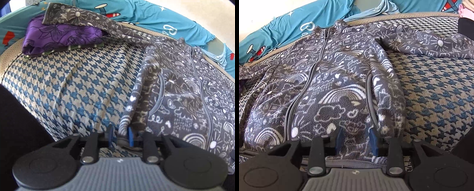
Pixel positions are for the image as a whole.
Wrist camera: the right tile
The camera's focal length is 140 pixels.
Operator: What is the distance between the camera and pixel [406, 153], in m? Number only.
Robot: 0.081
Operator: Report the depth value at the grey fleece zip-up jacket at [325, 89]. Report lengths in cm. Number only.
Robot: 23.4
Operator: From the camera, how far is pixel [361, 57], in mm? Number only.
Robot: 325
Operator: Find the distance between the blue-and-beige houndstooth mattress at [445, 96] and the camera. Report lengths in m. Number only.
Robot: 0.189
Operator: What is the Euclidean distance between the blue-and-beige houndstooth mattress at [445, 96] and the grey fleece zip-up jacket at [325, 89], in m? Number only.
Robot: 0.207
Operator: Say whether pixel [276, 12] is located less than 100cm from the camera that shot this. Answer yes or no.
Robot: Yes.
